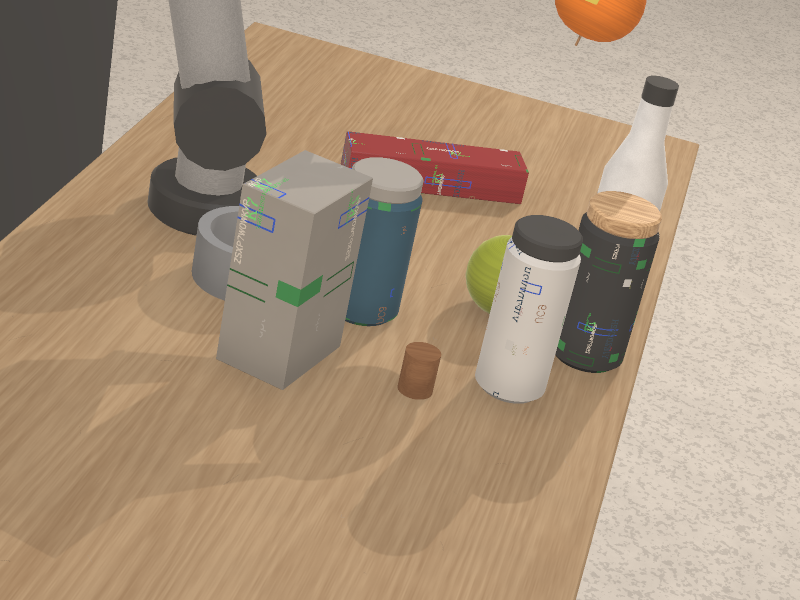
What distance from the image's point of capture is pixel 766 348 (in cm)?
288.2

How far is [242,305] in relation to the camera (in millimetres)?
1315

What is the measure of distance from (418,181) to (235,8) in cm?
23.5

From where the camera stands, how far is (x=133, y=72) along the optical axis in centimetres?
342.2

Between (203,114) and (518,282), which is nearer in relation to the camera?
(518,282)

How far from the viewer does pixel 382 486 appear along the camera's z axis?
4.065 feet

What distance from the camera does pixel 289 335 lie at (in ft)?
4.276

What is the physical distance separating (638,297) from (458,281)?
202 mm

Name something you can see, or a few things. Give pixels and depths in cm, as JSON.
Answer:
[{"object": "cylinder", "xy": [419, 370], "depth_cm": 134.0}, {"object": "box", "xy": [447, 166], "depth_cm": 168.7}]

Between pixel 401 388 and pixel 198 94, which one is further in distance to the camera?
pixel 198 94

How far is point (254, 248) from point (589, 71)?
9.054ft

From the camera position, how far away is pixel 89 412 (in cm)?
125.2

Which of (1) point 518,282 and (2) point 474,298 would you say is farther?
(2) point 474,298

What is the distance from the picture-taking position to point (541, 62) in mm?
3931

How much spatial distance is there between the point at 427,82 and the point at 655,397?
898mm

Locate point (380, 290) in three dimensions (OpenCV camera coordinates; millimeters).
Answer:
(-17, -8, 1419)

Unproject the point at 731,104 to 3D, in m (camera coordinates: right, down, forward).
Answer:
(0.799, -0.471, 3.923)

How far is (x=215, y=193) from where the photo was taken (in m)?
1.530
